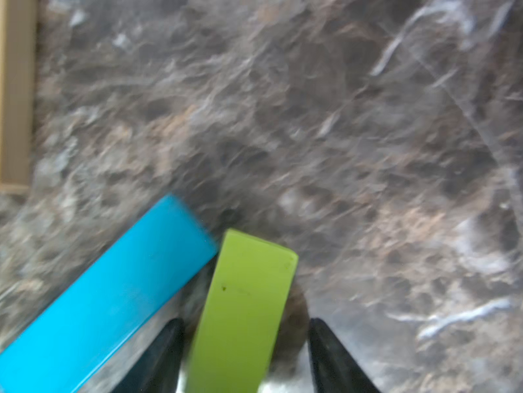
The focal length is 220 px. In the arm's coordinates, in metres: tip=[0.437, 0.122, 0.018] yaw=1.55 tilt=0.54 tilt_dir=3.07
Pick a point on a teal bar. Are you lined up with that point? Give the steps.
Teal bar: at (110, 299)
Spot straight below the gripper: (245, 327)
Error right in the image ≈ -0.052 m
Error up in the image ≈ 0.014 m
Image right, in the arm's axes = (cos(yaw), sin(yaw)) = (cos(1.55), sin(1.55)) = (0.021, 1.000)
Image up, in the arm's axes = (-sin(yaw), cos(yaw)) = (-1.000, 0.021)
Move = error right × image right + error up × image up = -0.052 × (0.021, 1.000) + 0.014 × (-1.000, 0.021) = (-0.015, -0.052) m
Goal = tip + move = (0.437, 0.122) + (-0.015, -0.052) = (0.422, 0.070) m
Distance to move = √((-0.015)² + (-0.052)²) = 0.054 m
Lined up (within 0.02 m)? 0.054 ≥ 0.02, so no
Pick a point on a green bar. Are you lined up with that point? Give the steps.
Green bar: at (245, 299)
Spot straight below the gripper: (245, 327)
Error right in the image ≈ 0.000 m
Error up in the image ≈ 0.015 m
Image right, in the arm's axes = (cos(yaw), sin(yaw)) = (cos(1.55), sin(1.55)) = (0.021, 1.000)
Image up, in the arm's axes = (-sin(yaw), cos(yaw)) = (-1.000, 0.021)
Move = error right × image right + error up × image up = 0.000 × (0.021, 1.000) + 0.015 × (-1.000, 0.021) = (-0.015, 0.000) m
Goal = tip + move = (0.437, 0.122) + (-0.015, 0.000) = (0.422, 0.122) m
Distance to move = √((-0.015)² + 0.000²) = 0.015 m
Lined up (within 0.02 m)? 0.015 < 0.02, so yes
